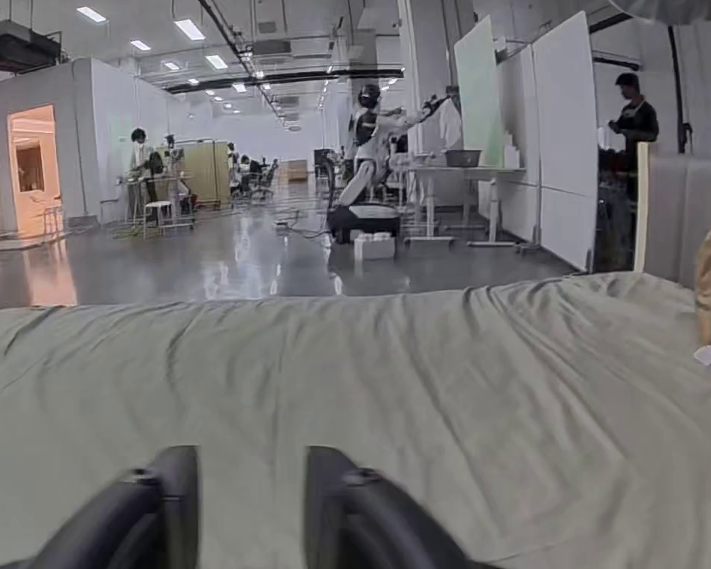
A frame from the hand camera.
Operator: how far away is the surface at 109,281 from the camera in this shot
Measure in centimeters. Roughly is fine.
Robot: about 327 centimeters
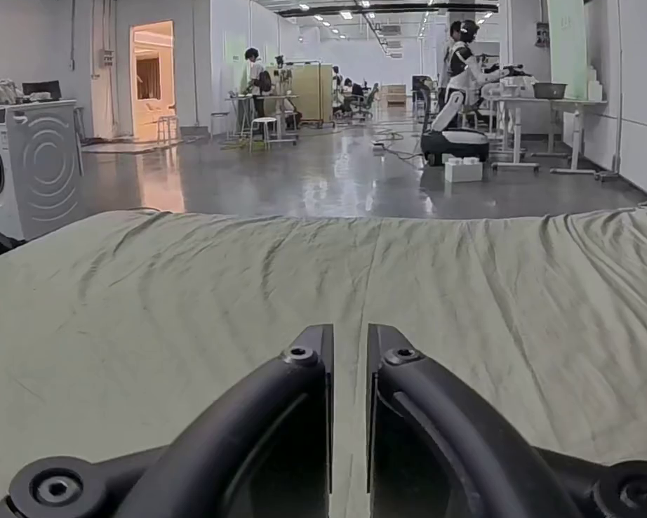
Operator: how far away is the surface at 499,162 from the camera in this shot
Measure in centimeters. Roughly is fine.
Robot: about 373 centimeters
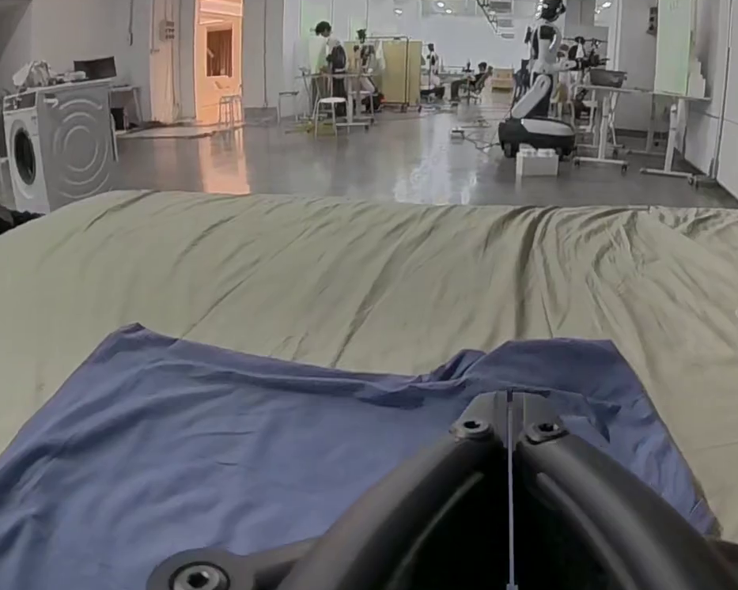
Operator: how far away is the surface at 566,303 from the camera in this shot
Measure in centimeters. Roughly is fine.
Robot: about 58 centimeters
